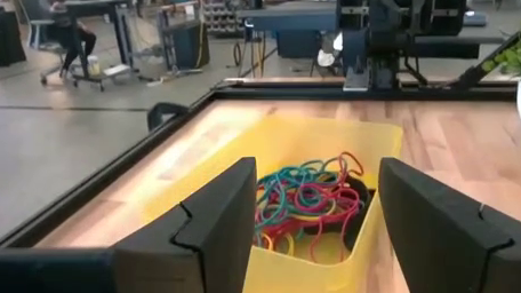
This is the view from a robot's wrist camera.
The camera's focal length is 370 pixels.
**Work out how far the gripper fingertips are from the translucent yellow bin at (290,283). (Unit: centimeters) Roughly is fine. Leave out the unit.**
17

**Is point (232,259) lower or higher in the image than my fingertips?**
lower

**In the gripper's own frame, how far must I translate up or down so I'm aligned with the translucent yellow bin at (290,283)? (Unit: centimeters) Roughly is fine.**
down 14

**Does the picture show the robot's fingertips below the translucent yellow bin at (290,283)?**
no

